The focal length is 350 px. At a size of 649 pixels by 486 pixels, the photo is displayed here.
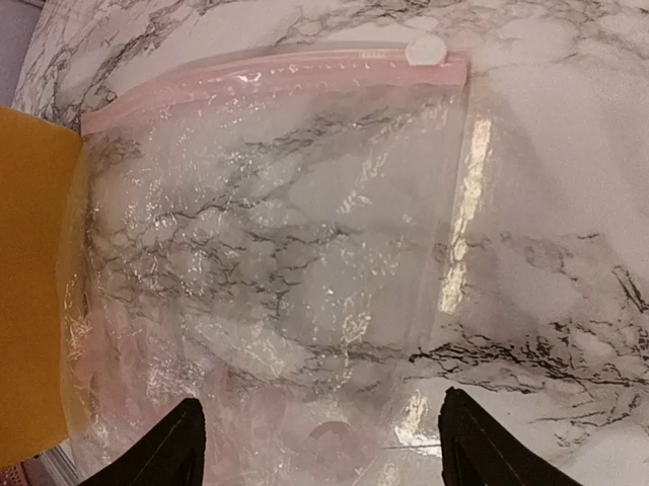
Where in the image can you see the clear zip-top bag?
(274, 233)

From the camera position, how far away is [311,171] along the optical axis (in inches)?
5.73

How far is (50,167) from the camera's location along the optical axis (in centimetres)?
19.4

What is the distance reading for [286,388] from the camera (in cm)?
15.2

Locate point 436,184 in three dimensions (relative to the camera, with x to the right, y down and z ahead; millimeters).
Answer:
(44, -20, 122)

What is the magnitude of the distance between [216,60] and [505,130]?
0.505 ft

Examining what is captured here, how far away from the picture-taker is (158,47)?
8.02 inches

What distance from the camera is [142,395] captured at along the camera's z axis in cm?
20.8

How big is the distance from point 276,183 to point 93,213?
0.18m

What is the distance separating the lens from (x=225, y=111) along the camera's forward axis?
17.0cm

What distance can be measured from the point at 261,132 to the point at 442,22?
0.10 meters

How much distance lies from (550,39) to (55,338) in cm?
33.8

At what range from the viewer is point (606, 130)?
0.296 feet

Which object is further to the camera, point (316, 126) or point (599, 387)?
point (316, 126)

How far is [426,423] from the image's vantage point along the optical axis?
0.399ft

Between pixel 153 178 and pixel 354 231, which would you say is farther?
pixel 153 178

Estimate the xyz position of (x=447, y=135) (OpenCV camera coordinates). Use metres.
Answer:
(0.049, -0.039, 0.119)

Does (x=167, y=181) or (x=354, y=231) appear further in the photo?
(x=167, y=181)
